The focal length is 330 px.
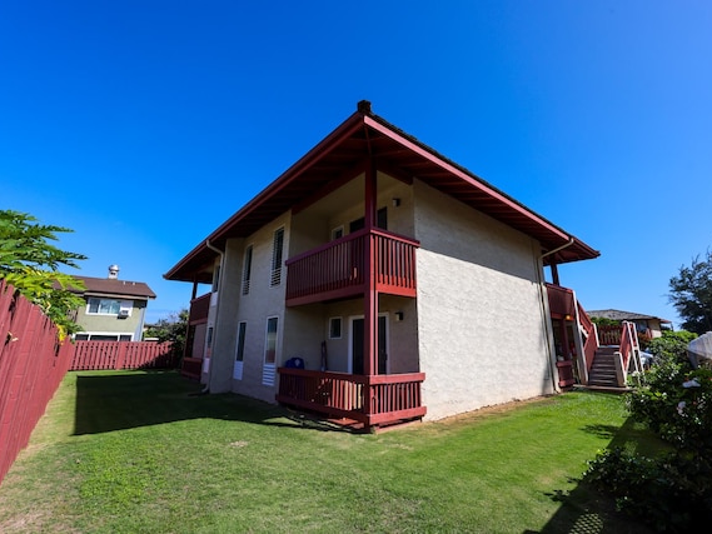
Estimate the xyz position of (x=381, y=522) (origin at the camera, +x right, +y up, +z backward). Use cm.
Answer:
(24, -241, -308)

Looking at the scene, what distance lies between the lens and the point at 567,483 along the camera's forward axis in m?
3.96

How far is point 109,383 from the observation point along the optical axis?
14.2 m

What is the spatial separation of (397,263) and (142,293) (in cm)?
2960

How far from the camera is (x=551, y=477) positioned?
416 cm

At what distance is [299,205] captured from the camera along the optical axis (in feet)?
35.8

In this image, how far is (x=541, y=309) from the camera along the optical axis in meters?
12.4

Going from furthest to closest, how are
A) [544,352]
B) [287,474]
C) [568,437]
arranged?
[544,352] > [568,437] > [287,474]

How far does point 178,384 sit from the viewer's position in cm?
1424

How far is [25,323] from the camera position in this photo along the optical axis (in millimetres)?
3801

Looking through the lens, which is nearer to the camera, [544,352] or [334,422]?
[334,422]

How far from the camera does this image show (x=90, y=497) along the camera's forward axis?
367cm

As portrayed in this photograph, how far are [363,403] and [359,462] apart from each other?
6.11ft

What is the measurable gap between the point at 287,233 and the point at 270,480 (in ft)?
27.3

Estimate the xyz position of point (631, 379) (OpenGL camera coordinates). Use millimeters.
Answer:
(10684, -4338, -12201)

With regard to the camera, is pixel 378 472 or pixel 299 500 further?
pixel 378 472

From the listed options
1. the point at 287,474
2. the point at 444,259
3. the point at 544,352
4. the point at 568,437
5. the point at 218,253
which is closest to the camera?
the point at 287,474

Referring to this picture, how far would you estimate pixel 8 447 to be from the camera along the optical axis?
13.0ft

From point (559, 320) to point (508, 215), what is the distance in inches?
252

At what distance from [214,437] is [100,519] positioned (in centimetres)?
307

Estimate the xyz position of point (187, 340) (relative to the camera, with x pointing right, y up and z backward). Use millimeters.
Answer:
(-9531, -4145, -18812)

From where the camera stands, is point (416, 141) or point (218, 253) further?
point (218, 253)

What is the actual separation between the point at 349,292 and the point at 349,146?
3.44m
